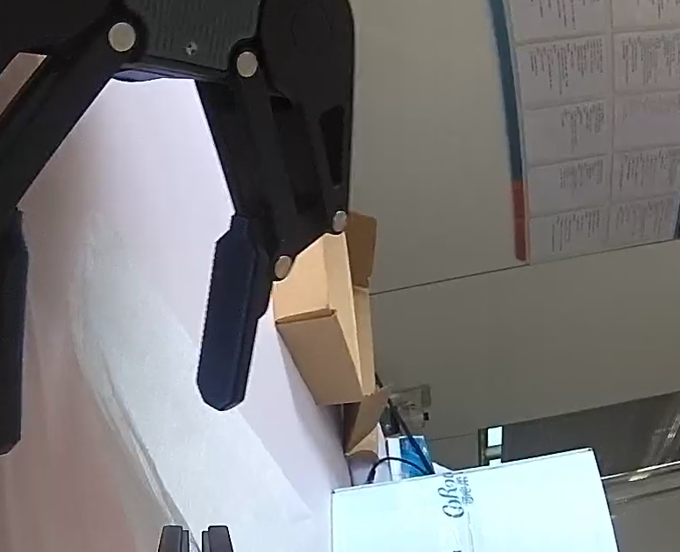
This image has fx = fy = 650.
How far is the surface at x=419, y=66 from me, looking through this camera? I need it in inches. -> 72.1 inches
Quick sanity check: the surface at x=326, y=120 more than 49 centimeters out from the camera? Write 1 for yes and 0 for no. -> 0
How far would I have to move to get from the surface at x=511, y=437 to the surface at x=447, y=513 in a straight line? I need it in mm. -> 3108 millimeters
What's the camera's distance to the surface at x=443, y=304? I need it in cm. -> 260.9 centimeters
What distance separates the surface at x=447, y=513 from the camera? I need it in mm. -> 608 millimeters
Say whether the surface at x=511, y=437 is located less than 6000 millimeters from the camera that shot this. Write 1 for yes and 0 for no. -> 1
